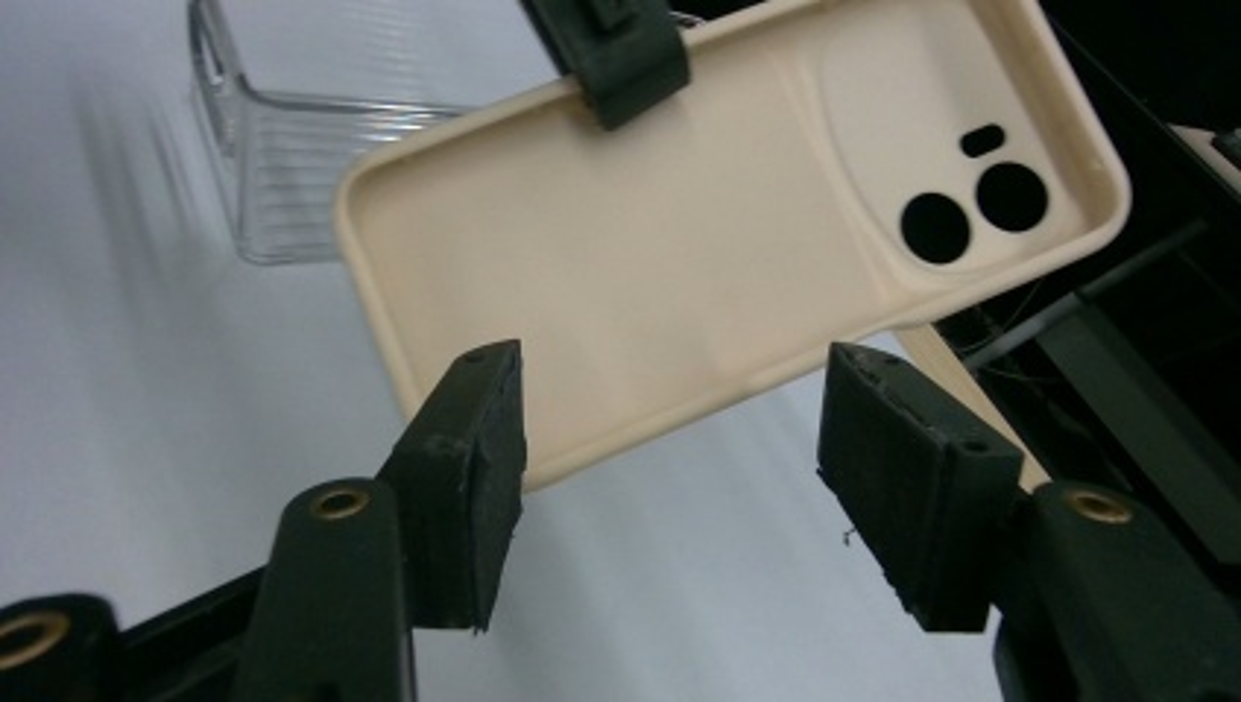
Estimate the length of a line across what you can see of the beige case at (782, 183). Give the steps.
Actual size: about 16.5 cm
Opposite edges: (383, 350), (1067, 65)
Size in pixels = sqrt((1067 - 383)^2 + (350 - 65)^2) = 741 px
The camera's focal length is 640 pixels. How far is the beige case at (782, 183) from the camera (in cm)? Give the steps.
Depth = focal length * actual size / size in pixels = 640 * 16.5 / 741 = 14.3 cm
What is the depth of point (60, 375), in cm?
18.2
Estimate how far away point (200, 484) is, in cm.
18.3
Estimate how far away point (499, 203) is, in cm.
14.0
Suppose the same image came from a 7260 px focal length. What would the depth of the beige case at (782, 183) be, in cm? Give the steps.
Depth = focal length * actual size / size in pixels = 7260 * 16.5 / 741 = 161.7 cm
